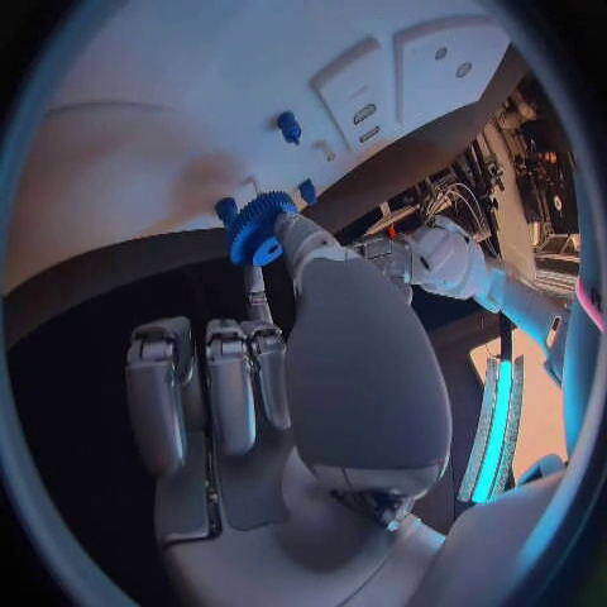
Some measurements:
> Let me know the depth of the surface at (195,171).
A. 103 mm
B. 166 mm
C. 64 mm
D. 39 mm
A.
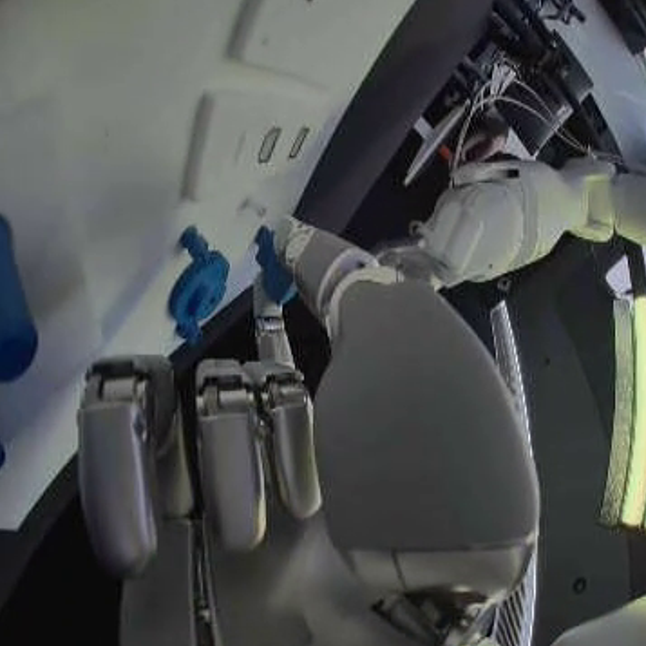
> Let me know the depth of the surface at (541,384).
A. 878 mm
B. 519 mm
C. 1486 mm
C.
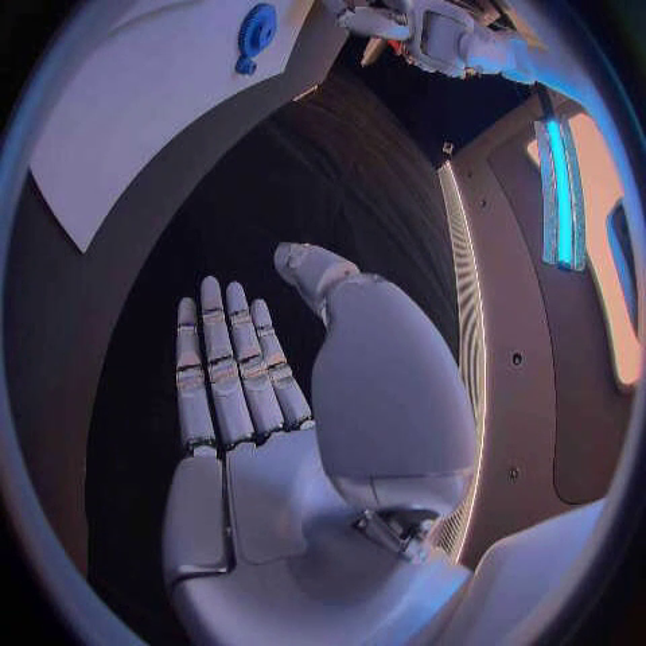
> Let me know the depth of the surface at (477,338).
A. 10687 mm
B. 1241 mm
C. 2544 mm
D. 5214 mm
B.
